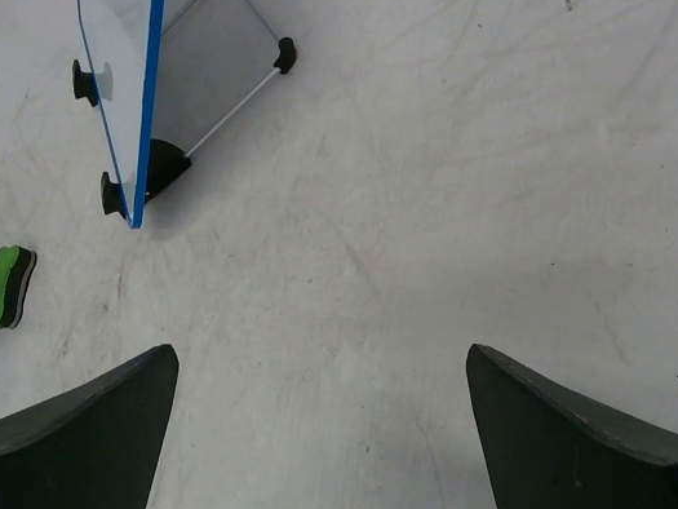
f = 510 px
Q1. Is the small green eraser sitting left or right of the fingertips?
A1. Left, I think.

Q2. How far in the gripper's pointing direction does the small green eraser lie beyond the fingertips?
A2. 21.6 cm forward.

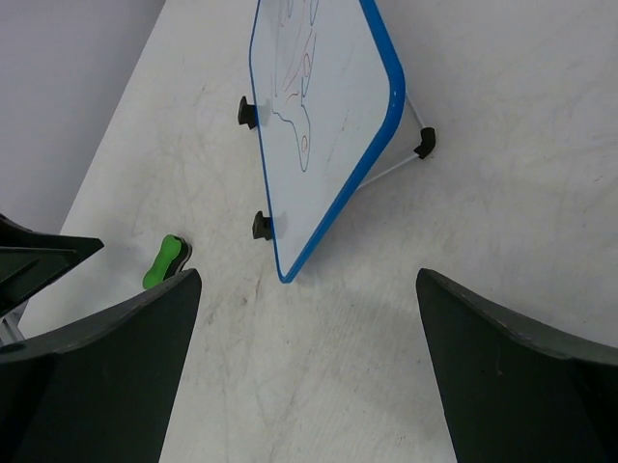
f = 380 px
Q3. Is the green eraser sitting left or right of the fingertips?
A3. Left, I think.

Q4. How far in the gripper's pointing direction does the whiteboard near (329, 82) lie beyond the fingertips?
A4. 12.8 cm forward.

